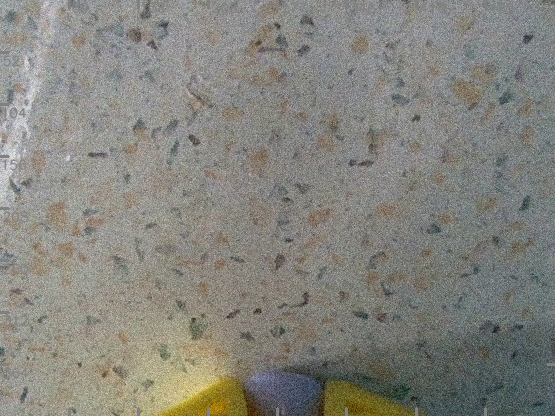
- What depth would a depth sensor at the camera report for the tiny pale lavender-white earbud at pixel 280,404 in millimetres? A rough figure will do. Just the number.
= 82
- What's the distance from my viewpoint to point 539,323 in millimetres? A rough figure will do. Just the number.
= 90
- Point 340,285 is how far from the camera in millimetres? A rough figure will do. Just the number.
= 89
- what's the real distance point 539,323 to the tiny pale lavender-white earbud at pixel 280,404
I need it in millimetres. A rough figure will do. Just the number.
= 52
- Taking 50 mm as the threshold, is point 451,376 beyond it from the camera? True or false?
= True.
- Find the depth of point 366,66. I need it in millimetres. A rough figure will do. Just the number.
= 83
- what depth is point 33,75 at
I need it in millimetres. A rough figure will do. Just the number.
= 83
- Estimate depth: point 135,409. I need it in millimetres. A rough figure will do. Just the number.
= 94
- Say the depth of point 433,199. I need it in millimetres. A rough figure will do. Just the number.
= 87
